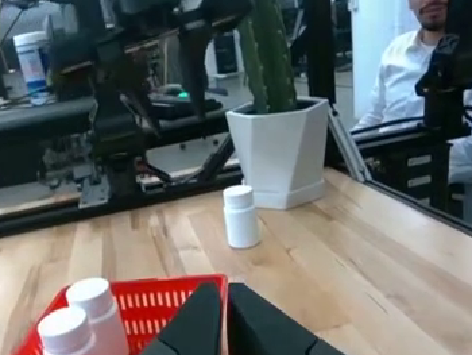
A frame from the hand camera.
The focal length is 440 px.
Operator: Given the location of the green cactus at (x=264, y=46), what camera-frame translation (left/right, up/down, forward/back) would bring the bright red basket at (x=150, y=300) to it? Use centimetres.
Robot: right 13.9 cm / up 30.6 cm / forward 21.6 cm
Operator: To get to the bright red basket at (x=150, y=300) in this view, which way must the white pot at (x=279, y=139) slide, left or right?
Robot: left
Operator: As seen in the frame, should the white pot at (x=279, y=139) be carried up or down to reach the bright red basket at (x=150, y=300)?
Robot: down
